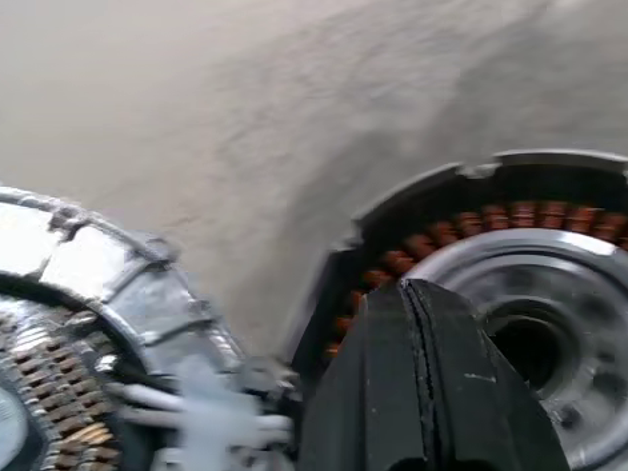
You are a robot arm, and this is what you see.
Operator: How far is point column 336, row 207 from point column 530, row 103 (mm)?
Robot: 69 mm
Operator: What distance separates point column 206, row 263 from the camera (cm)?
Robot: 17 cm
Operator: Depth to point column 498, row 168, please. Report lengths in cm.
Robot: 12 cm
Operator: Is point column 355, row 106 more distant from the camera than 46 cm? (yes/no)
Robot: no
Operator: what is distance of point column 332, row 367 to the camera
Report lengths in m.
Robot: 0.08 m
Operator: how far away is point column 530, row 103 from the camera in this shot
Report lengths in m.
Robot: 0.16 m
